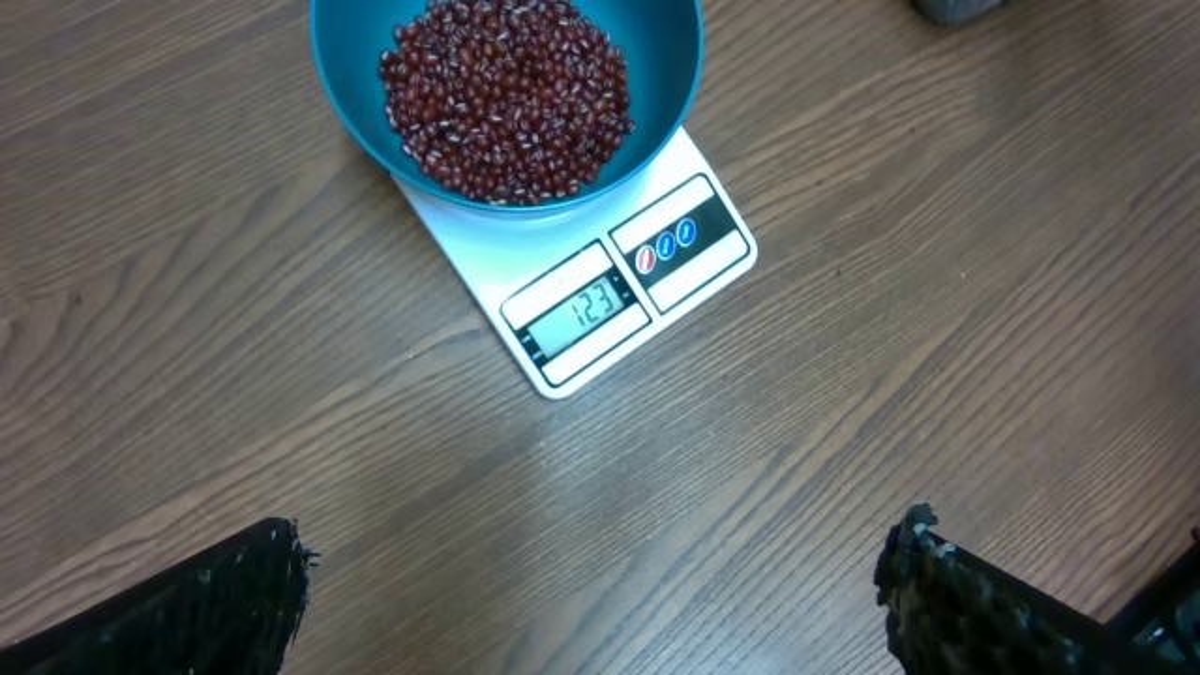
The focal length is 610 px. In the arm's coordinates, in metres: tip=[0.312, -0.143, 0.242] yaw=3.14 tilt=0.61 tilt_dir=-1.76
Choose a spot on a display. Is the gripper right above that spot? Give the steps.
Display: at (576, 317)
Where the gripper would land: (541, 460)
Gap right in the picture ≈ 0.017 m
Gap up in the picture ≈ 0.078 m
Picture right, in the arm's axes = (cos(yaw), sin(yaw)) = (cos(3.14), sin(3.14)) = (-1.000, 0.002)
Picture up, in the arm's axes = (-sin(yaw), cos(yaw)) = (-0.002, -1.000)
Move = gap right × picture right + gap up × picture up = 0.017 × (-1.000, 0.002) + 0.078 × (-0.002, -1.000) = (-0.017, -0.078) m
Target = tip + move = (0.312, -0.143) + (-0.017, -0.078) = (0.295, -0.221) m
Length of the move = √((-0.017)² + (-0.078)²) = 0.080 m
Lined up (within 0.02 m)? 0.080 ≥ 0.02, so no
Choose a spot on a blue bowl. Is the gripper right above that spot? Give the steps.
Blue bowl: at (351, 30)
Where the gripper would land: (541, 460)
Gap right in the picture ≈ -0.092 m
Gap up in the picture ≈ 0.194 m
Picture right, in the arm's axes = (cos(yaw), sin(yaw)) = (cos(3.14), sin(3.14)) = (-1.000, 0.002)
Picture up, in the arm's axes = (-sin(yaw), cos(yaw)) = (-0.002, -1.000)
Move = gap right × picture right + gap up × picture up = -0.092 × (-1.000, 0.002) + 0.194 × (-0.002, -1.000) = (0.092, -0.194) m
Target = tip + move = (0.312, -0.143) + (0.092, -0.194) = (0.404, -0.337) m
Length of the move = √(0.092² + (-0.194)²) = 0.215 m
Lined up (within 0.02 m)? 0.215 ≥ 0.02, so no
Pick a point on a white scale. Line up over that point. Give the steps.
White scale: at (589, 274)
Where the gripper would land: (541, 460)
Gap right in the picture ≈ 0.024 m
Gap up in the picture ≈ 0.101 m
Picture right, in the arm's axes = (cos(yaw), sin(yaw)) = (cos(3.14), sin(3.14)) = (-1.000, 0.002)
Picture up, in the arm's axes = (-sin(yaw), cos(yaw)) = (-0.002, -1.000)
Move = gap right × picture right + gap up × picture up = 0.024 × (-1.000, 0.002) + 0.101 × (-0.002, -1.000) = (-0.024, -0.101) m
Target = tip + move = (0.312, -0.143) + (-0.024, -0.101) = (0.288, -0.244) m
Length of the move = √((-0.024)² + (-0.101)²) = 0.104 m
Lined up already (within 0.02 m)? 0.104 ≥ 0.02, so no
